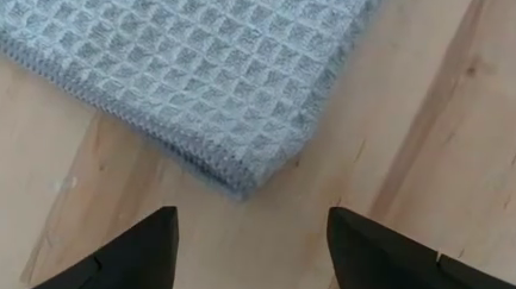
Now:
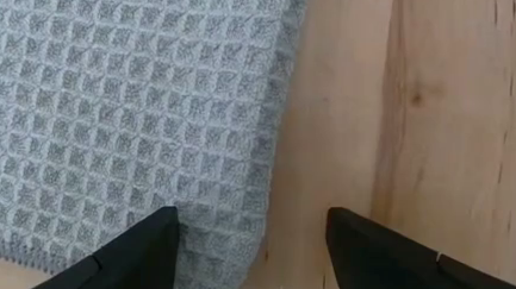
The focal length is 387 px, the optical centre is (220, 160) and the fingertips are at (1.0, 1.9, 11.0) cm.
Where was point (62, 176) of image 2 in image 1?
[139, 29]
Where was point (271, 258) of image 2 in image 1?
[300, 167]
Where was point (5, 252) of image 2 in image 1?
[58, 78]
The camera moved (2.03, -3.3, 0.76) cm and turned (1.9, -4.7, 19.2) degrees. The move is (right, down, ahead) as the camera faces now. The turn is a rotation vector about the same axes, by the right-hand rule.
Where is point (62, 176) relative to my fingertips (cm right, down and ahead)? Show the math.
Same point in image 1: (139, 29)
Lens distortion: small
With the camera's turn undone = (139, 29) rotated by (-1.9, 4.7, -19.2) degrees = (136, 73)
Shift in y = 73 − 176 = -103 px
Pixels from centre = 73 − 160 = -87 px
Depth = (focal length × move down − pixels from centre × move ahead) ÷ shift = (387 × (-3.3) − (-87) × 0.76) ÷ (-103) = (-1277.1 − (-66.12)) ÷ (-103) = -1210.98 ÷ (-103) = 11.8 cm
Right of the camera = (x − centre x) × depth ÷ focal length = (62 − 220) × 11.8 ÷ 387 = -4.8 cm
Down from the camera = (y − centre y) × depth ÷ focal length = (176 − 160) × 11.8 ÷ 387 = 0.5 cm
Offset = (right, down, depth) − fingertips = (-4.8, 0.5, 11.8) − (1.0, 1.9, 11.0) = (-5.8, -1.4, 0.8) cm
Between the fingers? no
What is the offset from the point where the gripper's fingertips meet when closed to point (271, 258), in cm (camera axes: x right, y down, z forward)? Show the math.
Same point in image 1: (300, 167)
Lens distortion: small
With the camera's turn undone = (300, 167) rotated by (-1.9, 4.7, -19.2) degrees = (333, 147)
Shift in y = 147 − 258 = -111 px
Pixels from centre = 147 − 160 = -13 px
Depth = (focal length × move down − pixels from centre × move ahead) ÷ shift = (387 × (-3.3) − (-13) × 0.76) ÷ (-111) = (-1277.1 − (-9.88)) ÷ (-111) = -1267.22 ÷ (-111) = 11.4 cm
Right of the camera = (x − centre x) × depth ÷ focal length = (271 − 220) × 11.4 ÷ 387 = 1.5 cm
Down from the camera = (y − centre y) × depth ÷ focal length = (258 − 160) × 11.4 ÷ 387 = 2.9 cm
Offset = (right, down, depth) − fingertips = (1.5, 2.9, 11.4) − (1.0, 1.9, 11.0) = (0.5, 1.0, 0.4) cm
Between the fingers? maybe
